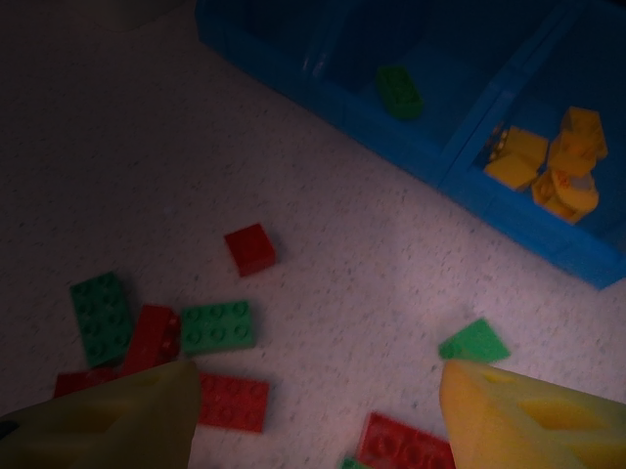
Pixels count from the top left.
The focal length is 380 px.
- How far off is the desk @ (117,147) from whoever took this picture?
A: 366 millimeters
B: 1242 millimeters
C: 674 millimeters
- A
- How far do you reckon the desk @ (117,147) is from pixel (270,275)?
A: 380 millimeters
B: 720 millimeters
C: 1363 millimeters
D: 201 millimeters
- D
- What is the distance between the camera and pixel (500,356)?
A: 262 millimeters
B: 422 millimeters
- A
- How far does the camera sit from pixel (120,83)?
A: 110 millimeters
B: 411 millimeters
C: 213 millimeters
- B
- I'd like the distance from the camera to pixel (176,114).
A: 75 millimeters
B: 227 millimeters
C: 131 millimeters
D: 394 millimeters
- D
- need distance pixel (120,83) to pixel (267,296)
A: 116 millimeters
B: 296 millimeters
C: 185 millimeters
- B
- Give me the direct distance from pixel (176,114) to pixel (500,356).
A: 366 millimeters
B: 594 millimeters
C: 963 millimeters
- A
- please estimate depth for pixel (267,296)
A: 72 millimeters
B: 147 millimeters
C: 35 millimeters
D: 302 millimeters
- D
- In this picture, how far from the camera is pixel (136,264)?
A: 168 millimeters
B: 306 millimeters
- B
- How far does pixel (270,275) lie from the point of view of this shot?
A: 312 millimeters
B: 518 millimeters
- A
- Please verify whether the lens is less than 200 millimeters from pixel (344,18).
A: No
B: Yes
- A
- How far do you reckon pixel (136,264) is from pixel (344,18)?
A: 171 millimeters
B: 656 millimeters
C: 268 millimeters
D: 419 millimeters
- C
